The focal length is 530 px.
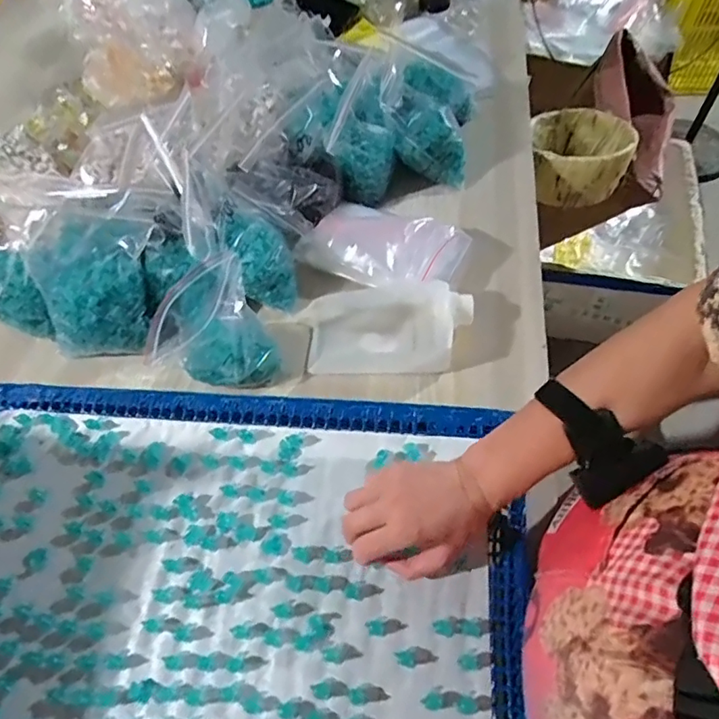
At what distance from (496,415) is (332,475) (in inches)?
6.87

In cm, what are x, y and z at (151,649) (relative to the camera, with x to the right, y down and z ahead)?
(-18.0, 25.1, 46.2)

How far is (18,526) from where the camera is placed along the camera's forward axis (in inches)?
20.18

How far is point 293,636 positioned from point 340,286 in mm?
432

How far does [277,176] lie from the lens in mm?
695

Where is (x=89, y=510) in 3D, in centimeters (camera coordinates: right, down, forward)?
(-25.9, 14.5, 51.3)

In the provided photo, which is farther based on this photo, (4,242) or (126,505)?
(4,242)

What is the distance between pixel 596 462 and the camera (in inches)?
16.67

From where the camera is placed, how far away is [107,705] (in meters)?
0.44

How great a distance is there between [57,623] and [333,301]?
439 millimetres

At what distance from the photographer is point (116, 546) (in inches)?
19.74

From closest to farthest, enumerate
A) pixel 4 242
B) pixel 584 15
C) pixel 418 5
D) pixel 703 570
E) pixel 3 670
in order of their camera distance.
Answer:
pixel 703 570 < pixel 3 670 < pixel 4 242 < pixel 418 5 < pixel 584 15

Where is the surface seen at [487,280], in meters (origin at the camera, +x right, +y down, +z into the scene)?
(0.167, -0.104, 0.697)

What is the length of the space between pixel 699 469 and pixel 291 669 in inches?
13.89

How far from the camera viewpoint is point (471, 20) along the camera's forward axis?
39.08 inches

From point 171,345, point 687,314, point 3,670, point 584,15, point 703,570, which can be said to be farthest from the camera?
point 584,15

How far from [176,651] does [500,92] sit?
94.0 cm

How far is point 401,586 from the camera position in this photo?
1.546 ft

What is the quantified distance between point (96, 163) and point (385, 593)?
70.4 centimetres

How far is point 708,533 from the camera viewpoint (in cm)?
26.6

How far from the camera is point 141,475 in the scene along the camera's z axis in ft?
1.76

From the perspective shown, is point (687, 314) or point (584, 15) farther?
point (584, 15)

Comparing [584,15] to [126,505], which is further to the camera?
[584,15]
